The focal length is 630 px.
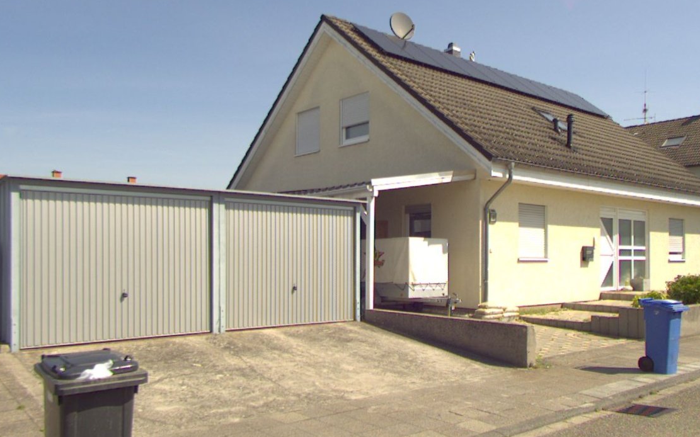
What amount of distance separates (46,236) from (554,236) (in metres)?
11.3

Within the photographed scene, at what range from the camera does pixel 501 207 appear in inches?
541

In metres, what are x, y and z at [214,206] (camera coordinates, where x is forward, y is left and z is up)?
(9.19, 1.99, 0.16)

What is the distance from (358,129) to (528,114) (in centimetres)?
465

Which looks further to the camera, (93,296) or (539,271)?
(539,271)

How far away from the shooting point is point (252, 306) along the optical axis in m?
9.55

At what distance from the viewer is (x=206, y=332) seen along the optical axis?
8.96 m

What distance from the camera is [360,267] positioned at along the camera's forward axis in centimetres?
1348

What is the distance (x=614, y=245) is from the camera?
55.8 ft

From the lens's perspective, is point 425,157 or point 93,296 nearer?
point 93,296

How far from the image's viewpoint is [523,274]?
1412cm

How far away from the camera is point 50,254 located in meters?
7.70

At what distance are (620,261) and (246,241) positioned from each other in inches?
462

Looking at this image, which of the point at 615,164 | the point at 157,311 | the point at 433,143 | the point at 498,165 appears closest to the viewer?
the point at 157,311

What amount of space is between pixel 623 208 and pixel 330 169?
8103 millimetres

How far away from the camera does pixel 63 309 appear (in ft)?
25.4

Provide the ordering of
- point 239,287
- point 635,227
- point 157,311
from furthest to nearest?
point 635,227
point 239,287
point 157,311

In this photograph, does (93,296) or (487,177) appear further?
(487,177)

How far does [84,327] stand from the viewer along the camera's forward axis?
7.91 metres

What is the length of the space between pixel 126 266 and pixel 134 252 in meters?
0.21

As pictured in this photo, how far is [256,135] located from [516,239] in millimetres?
8971

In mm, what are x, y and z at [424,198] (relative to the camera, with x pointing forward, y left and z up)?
(14452, -1722, 446)

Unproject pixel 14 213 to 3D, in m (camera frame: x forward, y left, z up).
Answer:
(7.42, 4.03, 0.06)
